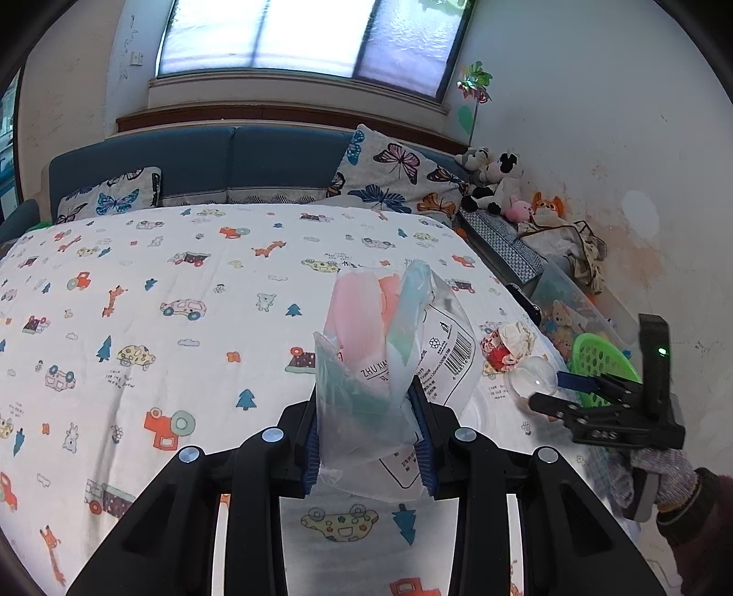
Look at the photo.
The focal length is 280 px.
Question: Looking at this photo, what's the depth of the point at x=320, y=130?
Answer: About 995 millimetres

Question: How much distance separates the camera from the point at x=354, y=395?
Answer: About 96 millimetres

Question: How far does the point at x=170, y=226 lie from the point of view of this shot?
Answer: About 343 millimetres

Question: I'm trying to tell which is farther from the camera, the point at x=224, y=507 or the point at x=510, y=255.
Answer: The point at x=510, y=255

